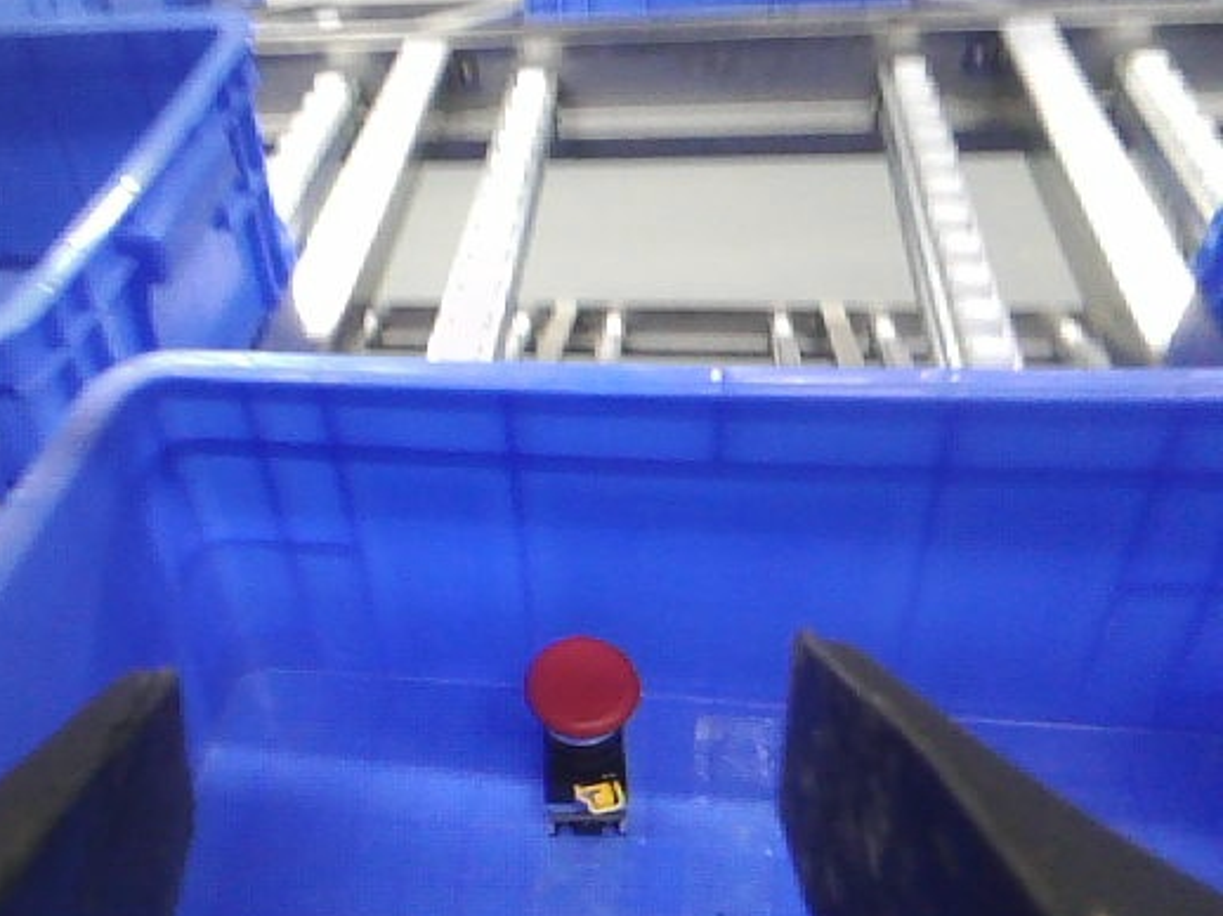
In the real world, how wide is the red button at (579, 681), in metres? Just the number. 0.035
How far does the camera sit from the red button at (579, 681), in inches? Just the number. 15.1
